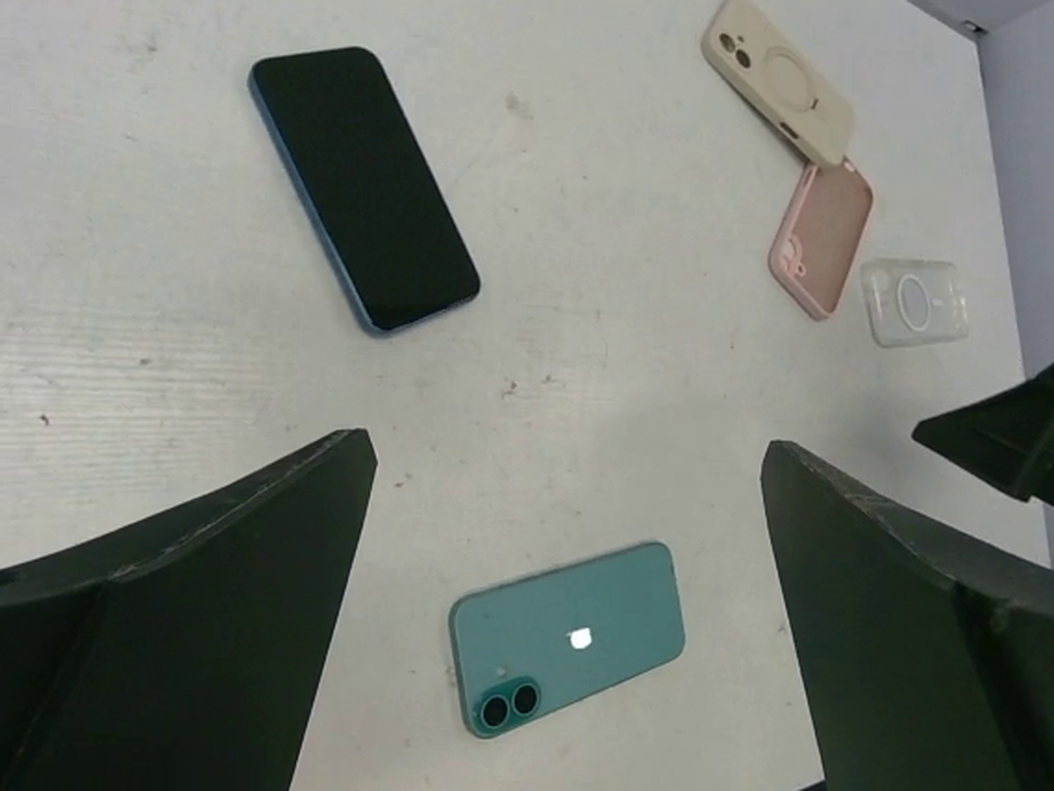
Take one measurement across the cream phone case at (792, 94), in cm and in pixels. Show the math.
Actual size ≈ 15.1 cm
Endpoints: (715, 18), (845, 147)
Size in pixels = √((845 − 715)² + (147 − 18)²) = 183 px
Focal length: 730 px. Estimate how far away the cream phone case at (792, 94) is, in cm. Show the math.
Depth = focal length × actual size ÷ size in pixels = 730 × 15.1 ÷ 183 = 60.2 cm
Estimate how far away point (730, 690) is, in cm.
46.9
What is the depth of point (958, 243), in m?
0.737
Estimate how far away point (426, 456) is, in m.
0.375
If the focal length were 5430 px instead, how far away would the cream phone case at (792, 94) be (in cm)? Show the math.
Depth = focal length × actual size ÷ size in pixels = 5430 × 15.1 ÷ 183 = 448.0 cm
